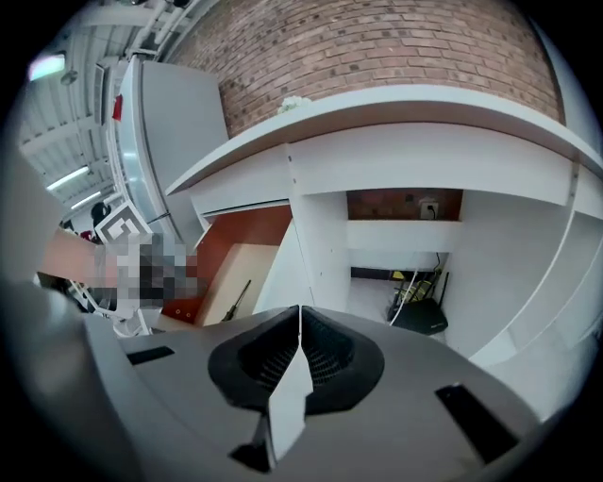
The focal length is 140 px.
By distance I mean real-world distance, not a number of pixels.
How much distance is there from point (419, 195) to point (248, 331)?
794mm

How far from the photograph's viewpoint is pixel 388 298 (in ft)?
2.224

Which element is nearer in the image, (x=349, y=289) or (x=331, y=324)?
(x=331, y=324)

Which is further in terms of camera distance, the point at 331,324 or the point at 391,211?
the point at 391,211

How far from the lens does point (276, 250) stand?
34.9cm

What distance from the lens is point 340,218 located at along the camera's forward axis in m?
0.487

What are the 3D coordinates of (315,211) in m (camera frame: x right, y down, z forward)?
(0.028, -0.057, 0.275)

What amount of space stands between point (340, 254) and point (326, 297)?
18.7cm

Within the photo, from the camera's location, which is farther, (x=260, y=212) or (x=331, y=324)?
(x=260, y=212)

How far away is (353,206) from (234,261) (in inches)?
24.03

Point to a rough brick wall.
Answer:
(377, 47)

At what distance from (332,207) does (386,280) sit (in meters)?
0.672

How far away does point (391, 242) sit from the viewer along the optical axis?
56.6 centimetres

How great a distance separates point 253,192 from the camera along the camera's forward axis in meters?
0.227

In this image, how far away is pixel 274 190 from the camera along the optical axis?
0.209 metres

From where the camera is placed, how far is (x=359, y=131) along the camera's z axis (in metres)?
0.126

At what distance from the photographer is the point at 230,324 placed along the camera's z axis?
7.4 cm

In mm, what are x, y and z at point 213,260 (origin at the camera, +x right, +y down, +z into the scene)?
(-255, 58, 376)
